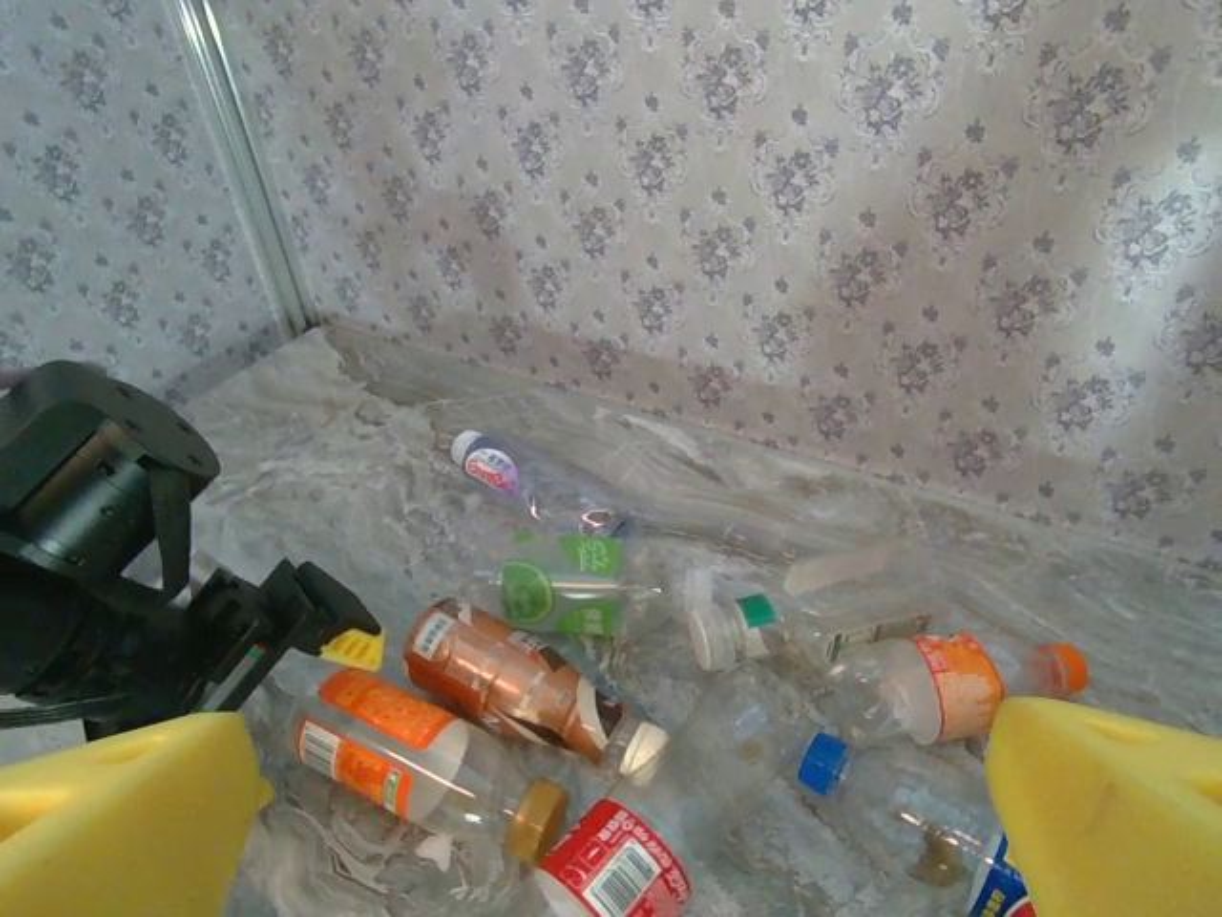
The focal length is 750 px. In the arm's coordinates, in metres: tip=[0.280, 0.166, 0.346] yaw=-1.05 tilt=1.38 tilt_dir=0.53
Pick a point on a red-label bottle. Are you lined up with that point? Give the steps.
Red-label bottle: at (615, 866)
Spot straight below the gripper: below the picture
Gap right in the picture ≈ -0.013 m
Gap up in the picture ≈ 0.109 m
Picture right, in the arm's axes = (cos(yaw), sin(yaw)) = (cos(-1.05), sin(-1.05)) = (0.498, -0.867)
Picture up, in the arm's axes = (-sin(yaw), cos(yaw)) = (0.867, 0.498)
Move = gap right × picture right + gap up × picture up = -0.013 × (0.498, -0.867) + 0.109 × (0.867, 0.498) = (0.088, 0.066) m
Target = tip + move = (0.280, 0.166) + (0.088, 0.066) = (0.368, 0.232) m
Length of the move = √(0.088² + 0.066²) = 0.110 m
Lined up (within 0.02 m)? 0.110 ≥ 0.02, so no
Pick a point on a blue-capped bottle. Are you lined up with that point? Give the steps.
Blue-capped bottle: at (821, 767)
Spot straight below the gripper: below the picture
Gap right in the picture ≈ 0.095 m
Gap up in the picture ≈ 0.165 m
Picture right, in the arm's axes = (cos(yaw), sin(yaw)) = (cos(-1.05), sin(-1.05)) = (0.498, -0.867)
Picture up, in the arm's axes = (-sin(yaw), cos(yaw)) = (0.867, 0.498)
Move = gap right × picture right + gap up × picture up = 0.095 × (0.498, -0.867) + 0.165 × (0.867, 0.498) = (0.190, 0.000) m
Target = tip + move = (0.280, 0.166) + (0.190, 0.000) = (0.470, 0.166) m
Length of the move = √(0.190² + 0.000²) = 0.190 m
Lined up (within 0.02 m)? 0.190 ≥ 0.02, so no
